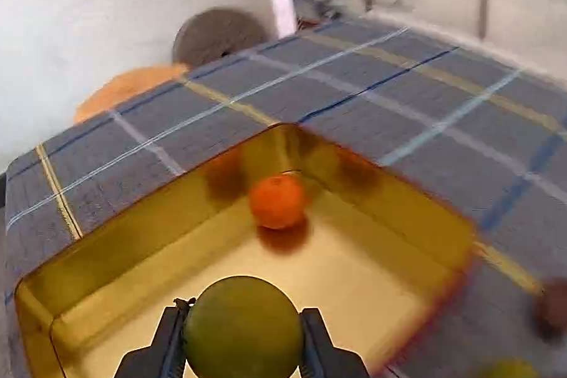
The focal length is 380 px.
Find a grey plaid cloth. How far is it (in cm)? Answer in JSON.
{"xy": [566, 192], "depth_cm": 23.8}
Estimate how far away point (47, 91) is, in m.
1.415
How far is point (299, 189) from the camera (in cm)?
26.1
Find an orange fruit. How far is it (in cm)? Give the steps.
Position in the image: (275, 198)
Edge pixels: (250, 209), (304, 195)
Size in the image = sqrt((304 - 250)**2 + (209 - 195)**2) = 56 px
Real size ~ 3.9 cm
Depth = focal length * real size / size in the image = 380 * 3.9 / 56 = 26.5 cm
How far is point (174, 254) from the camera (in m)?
0.278
